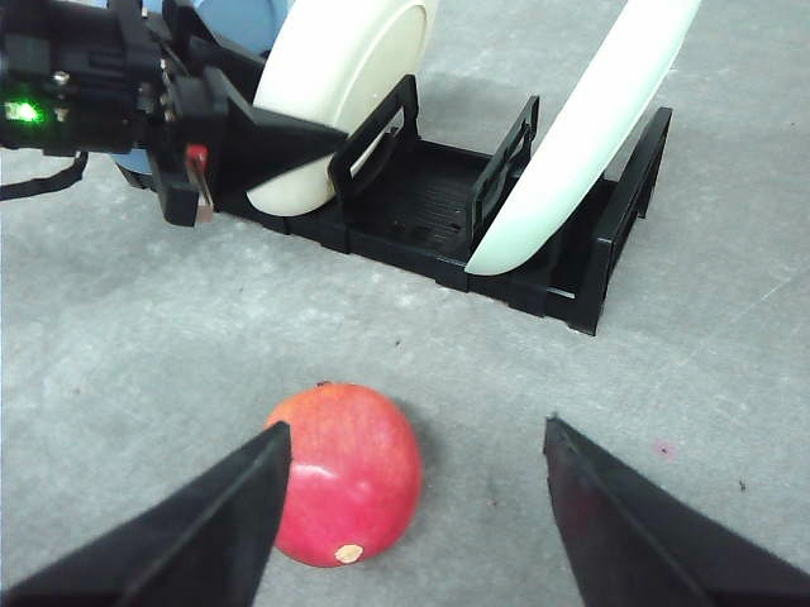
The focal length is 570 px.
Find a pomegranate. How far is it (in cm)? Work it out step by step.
Position in the image: (356, 471)
Edge pixels: (339, 385), (354, 561)
Size in the image = √((354 − 339)² + (561 − 385)²) = 177 px
Real size ≈ 7.6 cm
Distance from the camera = focal length × real size / size in the image = 570 × 7.6 / 177 = 24.5 cm
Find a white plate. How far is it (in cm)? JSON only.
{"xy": [630, 63], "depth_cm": 21.3}
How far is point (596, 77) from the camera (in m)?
0.21
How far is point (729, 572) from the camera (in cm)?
7.0
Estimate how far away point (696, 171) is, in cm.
41.2
